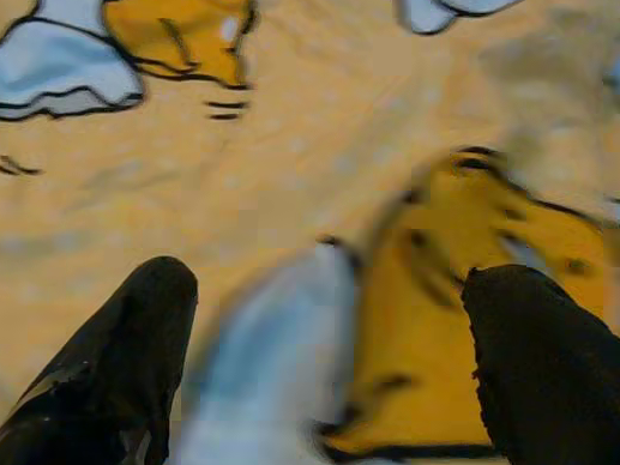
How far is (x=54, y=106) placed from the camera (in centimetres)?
31.6

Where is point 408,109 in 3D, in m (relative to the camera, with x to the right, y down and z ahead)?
(0.055, -0.069, 0.276)

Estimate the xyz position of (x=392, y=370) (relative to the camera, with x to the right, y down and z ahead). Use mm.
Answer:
(32, 54, 190)

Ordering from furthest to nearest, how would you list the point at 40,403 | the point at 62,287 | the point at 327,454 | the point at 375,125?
the point at 375,125
the point at 62,287
the point at 327,454
the point at 40,403

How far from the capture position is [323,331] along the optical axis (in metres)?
0.195

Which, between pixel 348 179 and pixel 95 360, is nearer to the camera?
pixel 95 360

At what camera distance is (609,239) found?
0.240 meters

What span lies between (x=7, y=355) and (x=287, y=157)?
0.557 feet

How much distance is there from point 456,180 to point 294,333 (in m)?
0.111

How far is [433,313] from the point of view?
0.668 feet

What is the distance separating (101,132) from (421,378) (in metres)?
0.240

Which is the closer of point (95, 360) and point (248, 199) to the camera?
point (95, 360)

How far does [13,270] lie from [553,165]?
10.95 inches

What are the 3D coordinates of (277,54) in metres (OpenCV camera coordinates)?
(-0.024, -0.128, 0.352)

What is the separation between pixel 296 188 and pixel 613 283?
0.509 ft

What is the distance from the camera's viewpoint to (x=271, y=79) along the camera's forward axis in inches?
13.17

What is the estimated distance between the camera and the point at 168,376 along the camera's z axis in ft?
0.277

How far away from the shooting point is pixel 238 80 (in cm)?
33.5

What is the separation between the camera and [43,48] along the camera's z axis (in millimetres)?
336

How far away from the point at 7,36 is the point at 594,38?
1.278 feet

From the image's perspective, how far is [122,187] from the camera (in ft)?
0.891

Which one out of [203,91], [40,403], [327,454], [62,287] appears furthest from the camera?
[203,91]

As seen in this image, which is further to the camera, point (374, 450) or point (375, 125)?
point (375, 125)
